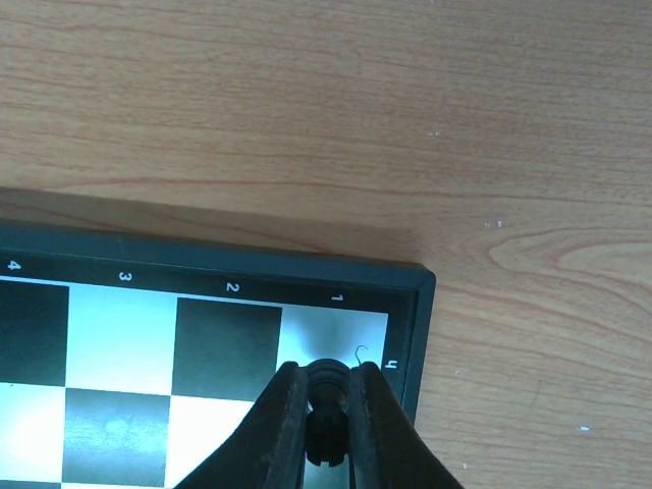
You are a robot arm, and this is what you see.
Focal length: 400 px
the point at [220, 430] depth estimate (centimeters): 12.5
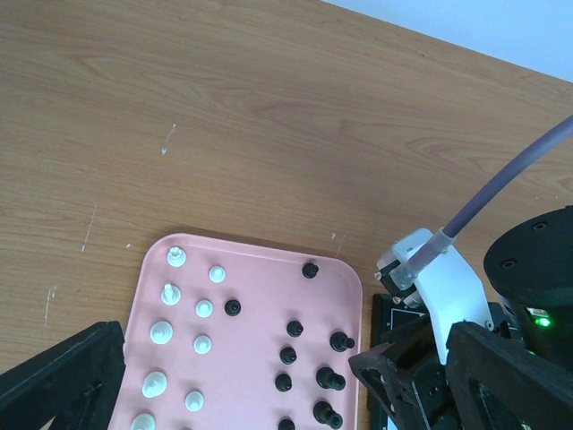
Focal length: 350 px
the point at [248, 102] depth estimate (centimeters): 41.6
